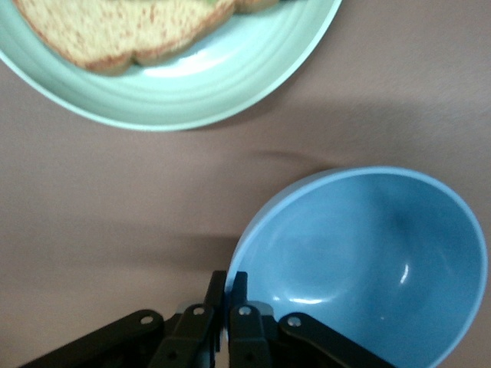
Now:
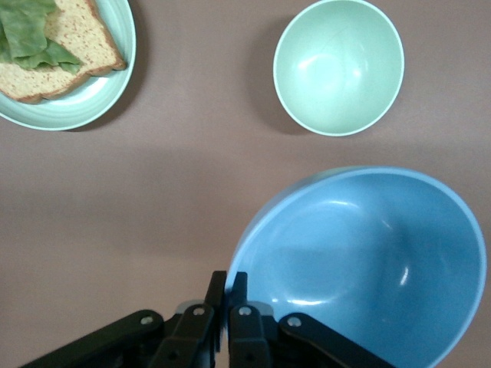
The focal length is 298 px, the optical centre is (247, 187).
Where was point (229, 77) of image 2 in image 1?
out of view
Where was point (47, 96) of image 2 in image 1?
[148, 56]
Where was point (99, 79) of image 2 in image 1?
[247, 19]
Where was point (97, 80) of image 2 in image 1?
[242, 22]
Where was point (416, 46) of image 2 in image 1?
out of view
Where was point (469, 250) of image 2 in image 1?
moved
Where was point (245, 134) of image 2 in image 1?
out of view
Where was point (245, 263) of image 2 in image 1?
moved
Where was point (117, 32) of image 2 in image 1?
out of view
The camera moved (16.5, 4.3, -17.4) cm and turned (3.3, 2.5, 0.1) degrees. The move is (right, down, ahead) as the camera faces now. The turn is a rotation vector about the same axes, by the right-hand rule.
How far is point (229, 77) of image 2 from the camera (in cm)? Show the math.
In image 1: out of view, so can't triangulate
Depth by eye: about 35.2 cm
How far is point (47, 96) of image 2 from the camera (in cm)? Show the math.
In image 1: (148, 56)
Lens distortion: small
Without the rotation = (148, 56) rotated by (-3.3, -2.5, -0.1) degrees = (136, 74)
Parallax in x = 136 - 47 = 89 px
Pixels from centre = 136 - 247 = -111 px
Depth = (focal length * move right - pixels from centre * move ahead) / parallax = (298 * 16.5 - (-111) * (-17.4)) / 89 = (4917 - 1931.4) / 89 = 2985.6 / 89 = 33.5 cm
